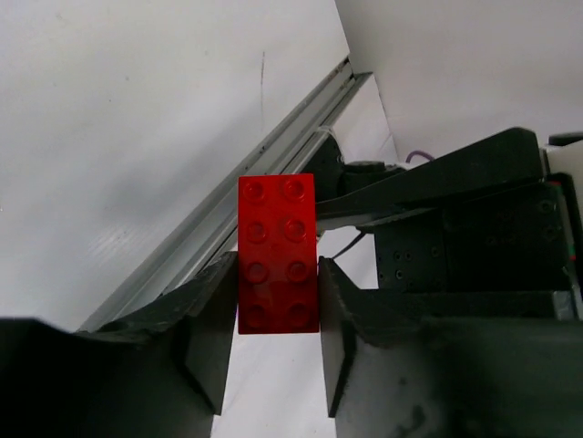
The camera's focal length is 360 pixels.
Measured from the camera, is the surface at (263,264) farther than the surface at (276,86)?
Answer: no
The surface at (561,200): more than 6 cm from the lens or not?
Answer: yes
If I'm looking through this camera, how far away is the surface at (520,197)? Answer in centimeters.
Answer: 14.1
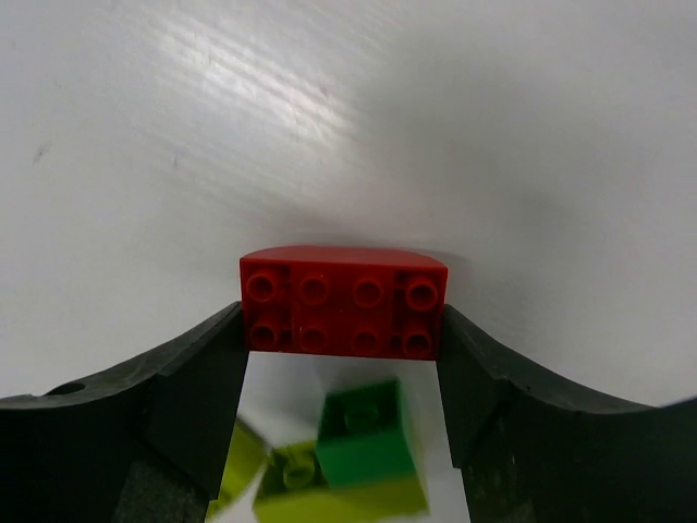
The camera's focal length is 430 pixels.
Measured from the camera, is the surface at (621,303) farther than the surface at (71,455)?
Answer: yes
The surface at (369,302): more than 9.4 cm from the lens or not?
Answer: yes
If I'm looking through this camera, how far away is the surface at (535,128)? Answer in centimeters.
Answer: 14.1
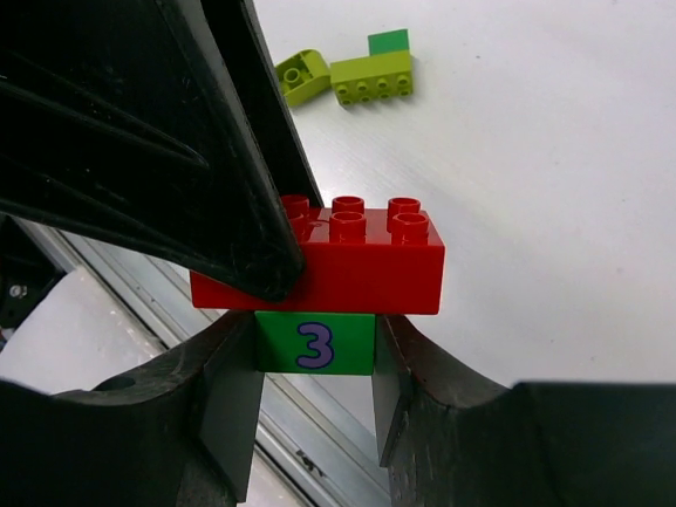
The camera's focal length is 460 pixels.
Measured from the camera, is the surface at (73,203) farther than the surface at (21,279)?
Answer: no
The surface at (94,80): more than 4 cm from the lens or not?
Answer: yes
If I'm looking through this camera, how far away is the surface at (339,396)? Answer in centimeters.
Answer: 33.1
